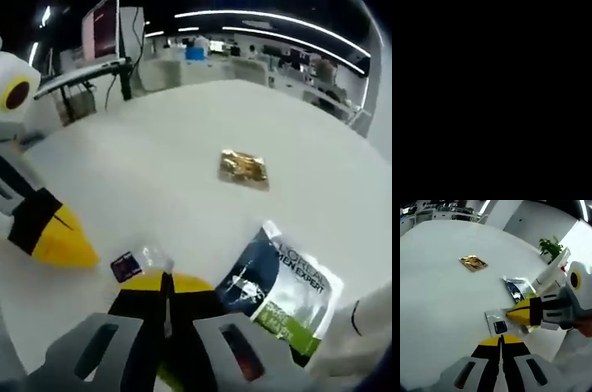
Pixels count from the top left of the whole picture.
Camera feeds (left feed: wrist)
Estimate depth: the sachet @ [141, 261]. Report lengths in centimeters. Roughly is fine. Reply in plain English.
Depth: 13 centimetres.
Taking depth into account, what's the distance between the spot at [151, 286] and the sachet @ [141, 261] (centimeters)? Roughly is fine. Reply in plain English.
About 5 centimetres.
From where this photo was taken, how far away is the gold foil packet @ [243, 166] (centimeters)? Roughly is fine. Reply in plain English.
22 centimetres, roughly.
